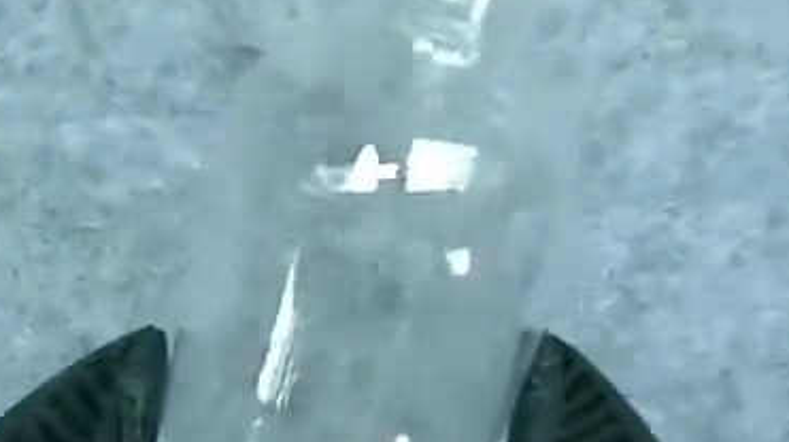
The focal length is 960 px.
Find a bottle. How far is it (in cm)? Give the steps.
Location: (373, 232)
Edges: (195, 253), (522, 324)
Apparent span = sqrt((522 - 195)**2 + (324 - 253)**2) = 335 px
Physical span ~ 5.0 cm
Depth = focal length * physical span / apparent span = 960 * 5.0 / 335 = 14.3 cm
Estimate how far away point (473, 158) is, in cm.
13.7
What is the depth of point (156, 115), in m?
0.137
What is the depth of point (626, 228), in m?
0.142
